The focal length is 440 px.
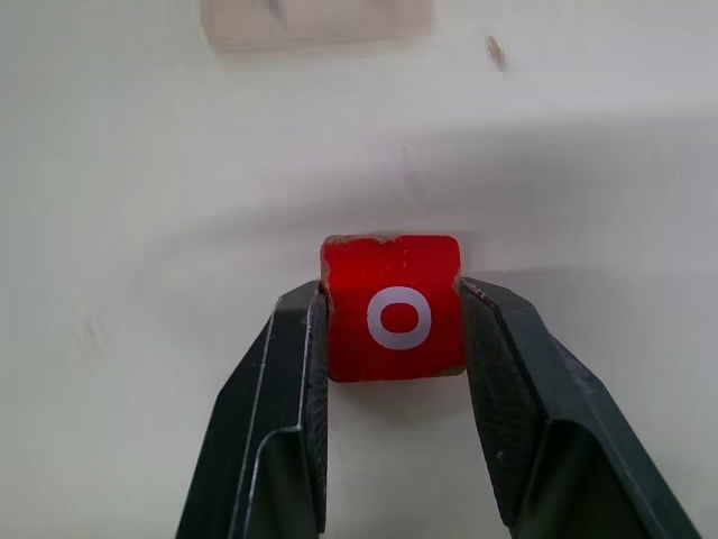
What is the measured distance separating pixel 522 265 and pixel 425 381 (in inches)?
1.52

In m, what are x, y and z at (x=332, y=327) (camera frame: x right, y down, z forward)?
(-0.005, 0.013, 0.096)

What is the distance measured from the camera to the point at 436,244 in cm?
10.0

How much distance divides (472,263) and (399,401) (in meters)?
0.04

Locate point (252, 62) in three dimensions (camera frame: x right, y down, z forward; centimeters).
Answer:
(-2.8, -5.7, 12.1)

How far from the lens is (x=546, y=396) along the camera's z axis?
0.197 ft

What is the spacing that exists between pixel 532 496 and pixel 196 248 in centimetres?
8.8

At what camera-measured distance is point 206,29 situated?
0.12 m

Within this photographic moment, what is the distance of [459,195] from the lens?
11.7 cm

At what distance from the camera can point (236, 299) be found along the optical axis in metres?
0.11

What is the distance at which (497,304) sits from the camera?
3.11 inches

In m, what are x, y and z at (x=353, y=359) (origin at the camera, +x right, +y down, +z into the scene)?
(0.000, 0.020, 0.096)

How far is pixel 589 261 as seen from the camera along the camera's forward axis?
113 mm

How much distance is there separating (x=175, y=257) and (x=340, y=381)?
0.05 meters

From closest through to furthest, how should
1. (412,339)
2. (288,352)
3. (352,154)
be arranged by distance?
(288,352) → (412,339) → (352,154)

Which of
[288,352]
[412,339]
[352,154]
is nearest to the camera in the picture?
[288,352]

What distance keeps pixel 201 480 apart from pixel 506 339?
0.05m

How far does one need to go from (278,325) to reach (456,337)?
40mm

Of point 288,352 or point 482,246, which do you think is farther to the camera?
point 482,246

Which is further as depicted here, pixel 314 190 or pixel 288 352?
pixel 314 190

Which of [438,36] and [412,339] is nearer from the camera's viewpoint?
[412,339]

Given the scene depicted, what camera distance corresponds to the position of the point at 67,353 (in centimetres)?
10.3

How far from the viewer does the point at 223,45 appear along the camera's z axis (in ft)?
0.40
